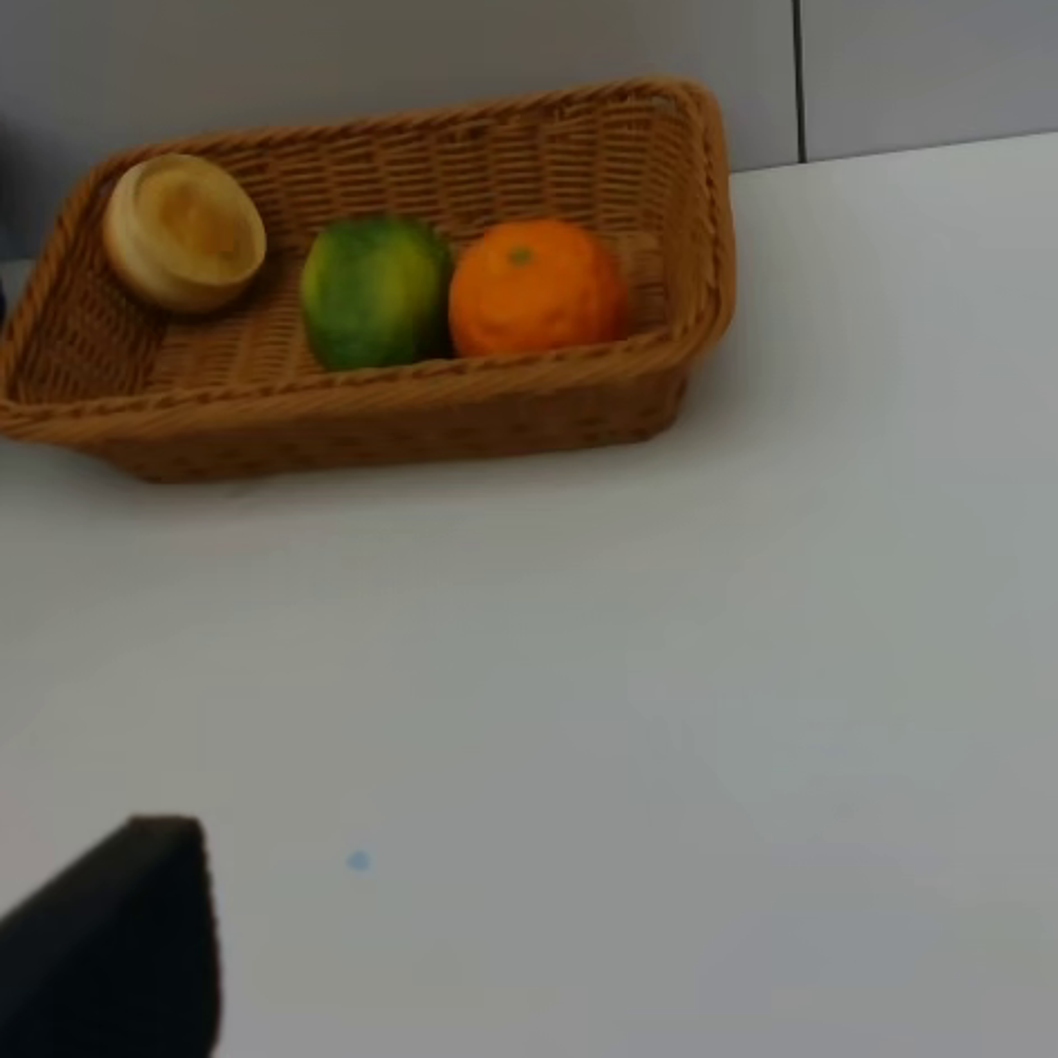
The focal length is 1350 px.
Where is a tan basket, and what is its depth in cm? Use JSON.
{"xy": [362, 420], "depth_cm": 52.7}
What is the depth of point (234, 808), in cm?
46.1
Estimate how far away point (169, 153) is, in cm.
61.3
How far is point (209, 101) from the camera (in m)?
0.66
